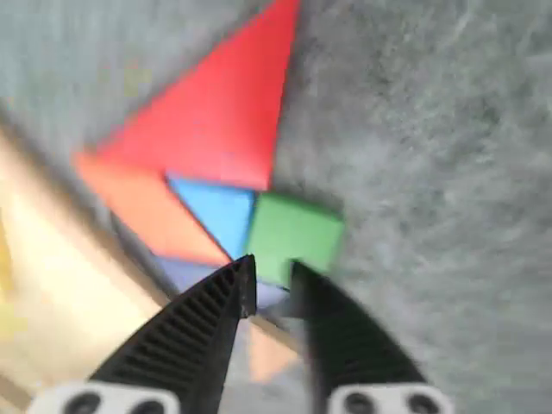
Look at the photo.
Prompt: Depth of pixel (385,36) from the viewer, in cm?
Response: ~13.7 cm

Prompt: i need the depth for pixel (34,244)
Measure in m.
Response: ~0.178 m

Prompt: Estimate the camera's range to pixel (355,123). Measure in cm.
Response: ~15.0 cm

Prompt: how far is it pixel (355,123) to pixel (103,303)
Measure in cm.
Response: ~14.4 cm

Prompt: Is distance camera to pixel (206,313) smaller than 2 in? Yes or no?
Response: No

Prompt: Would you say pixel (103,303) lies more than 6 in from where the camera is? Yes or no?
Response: Yes

